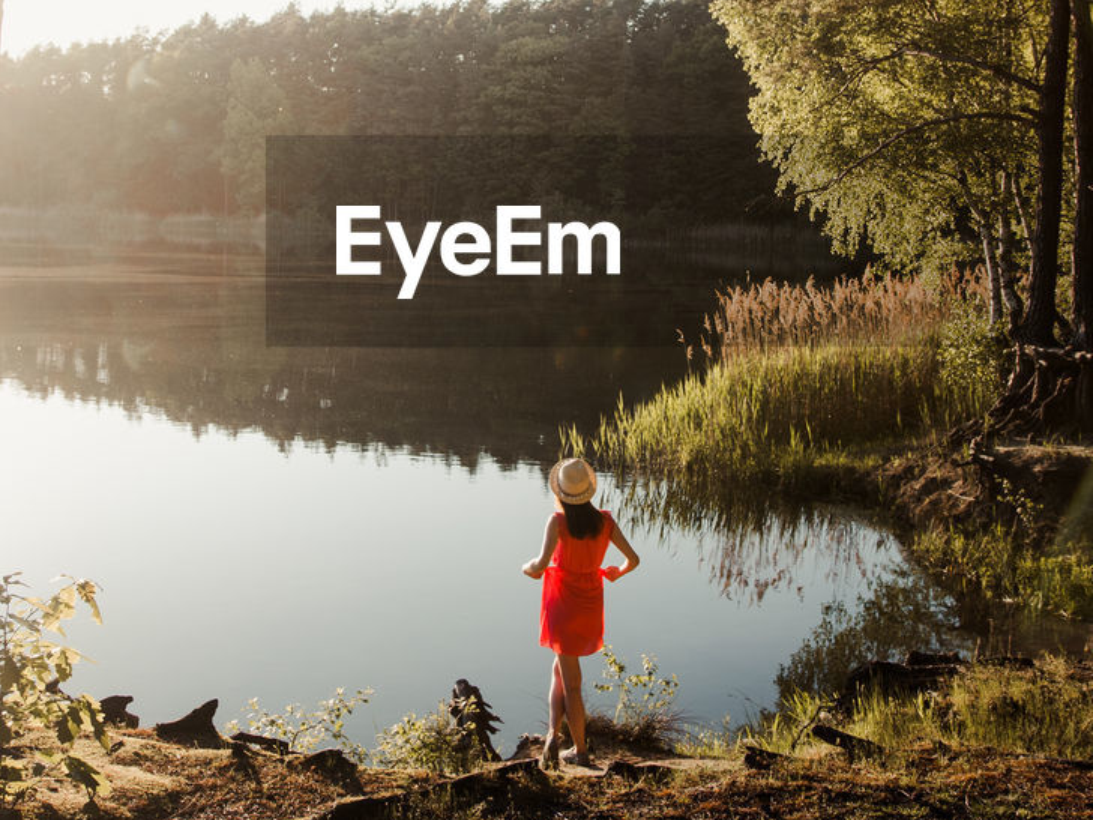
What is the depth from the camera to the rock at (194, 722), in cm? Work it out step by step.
Edge pixels: (153, 732), (219, 732)
Actual size across the line of sight ≈ 29.0 cm
Size in pixels = 219 - 153 = 66 px
Focal length ≈ 1220 px
Depth = focal length × actual size / size in pixels = 1220 × 29.0 / 66 = 536.1 cm
